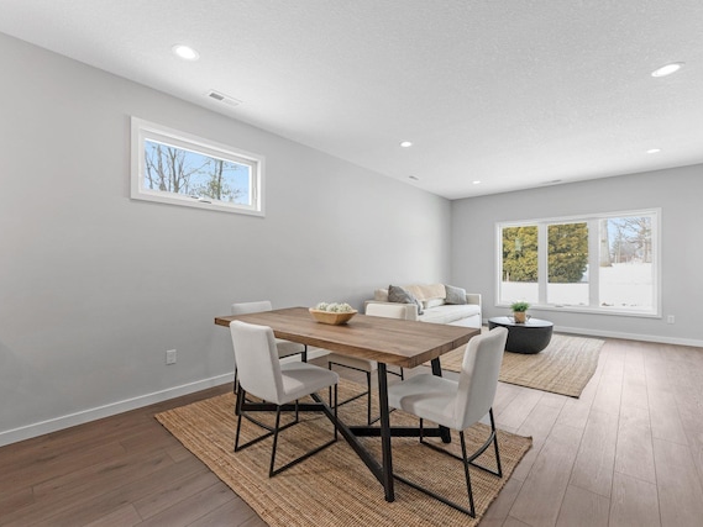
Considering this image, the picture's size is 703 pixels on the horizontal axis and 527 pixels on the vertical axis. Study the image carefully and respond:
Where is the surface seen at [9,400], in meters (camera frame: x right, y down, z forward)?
(-2.24, 0.90, 2.14)

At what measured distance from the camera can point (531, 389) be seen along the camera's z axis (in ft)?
10.2

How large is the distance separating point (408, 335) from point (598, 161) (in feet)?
14.7

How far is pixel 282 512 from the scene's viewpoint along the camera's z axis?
1.54 meters

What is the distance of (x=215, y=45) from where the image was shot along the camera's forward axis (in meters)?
2.21

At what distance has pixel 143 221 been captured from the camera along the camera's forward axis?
2720 millimetres

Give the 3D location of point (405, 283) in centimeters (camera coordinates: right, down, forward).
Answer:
(96, 35, 582)

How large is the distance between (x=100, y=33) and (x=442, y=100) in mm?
2579

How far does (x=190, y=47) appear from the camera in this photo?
7.35ft

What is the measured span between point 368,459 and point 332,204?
3228 millimetres

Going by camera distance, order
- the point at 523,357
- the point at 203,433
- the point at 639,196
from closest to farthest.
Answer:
the point at 203,433 → the point at 523,357 → the point at 639,196

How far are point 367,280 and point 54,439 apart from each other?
3.67 m

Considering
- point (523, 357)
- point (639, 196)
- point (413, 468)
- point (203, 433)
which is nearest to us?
point (413, 468)

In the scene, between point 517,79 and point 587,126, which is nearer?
point 517,79

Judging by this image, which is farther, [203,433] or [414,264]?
[414,264]

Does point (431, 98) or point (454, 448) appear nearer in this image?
point (454, 448)

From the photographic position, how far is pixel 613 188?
17.7 ft

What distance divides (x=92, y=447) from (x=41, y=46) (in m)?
2.73

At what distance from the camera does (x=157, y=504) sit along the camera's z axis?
162cm

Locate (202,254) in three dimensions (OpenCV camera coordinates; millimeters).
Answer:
(-1402, -82, 3076)

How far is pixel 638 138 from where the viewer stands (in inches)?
149

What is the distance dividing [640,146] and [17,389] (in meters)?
6.43

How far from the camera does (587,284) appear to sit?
18.8ft
